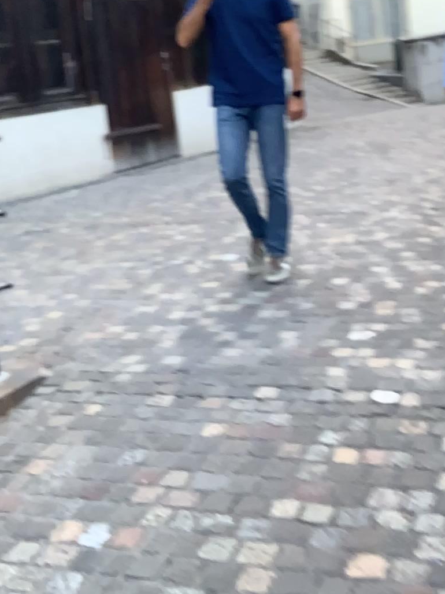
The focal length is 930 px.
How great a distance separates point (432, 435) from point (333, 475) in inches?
14.1

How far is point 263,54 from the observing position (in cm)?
453

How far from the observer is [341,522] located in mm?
2536

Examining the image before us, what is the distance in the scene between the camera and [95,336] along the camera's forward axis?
13.7 feet

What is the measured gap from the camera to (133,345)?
4035 mm

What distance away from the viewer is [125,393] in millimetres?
3544

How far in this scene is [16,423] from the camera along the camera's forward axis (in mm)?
3408

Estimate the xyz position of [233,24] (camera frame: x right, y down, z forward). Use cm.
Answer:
(5, -135, 454)

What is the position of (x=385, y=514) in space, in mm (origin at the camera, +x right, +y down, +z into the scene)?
(431, 570, 2539)

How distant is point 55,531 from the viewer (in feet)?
8.81

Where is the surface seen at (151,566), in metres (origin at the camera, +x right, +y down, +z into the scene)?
(-0.18, 0.68, 2.46)

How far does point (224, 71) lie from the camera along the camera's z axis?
4620mm

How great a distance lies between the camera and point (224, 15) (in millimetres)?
4538
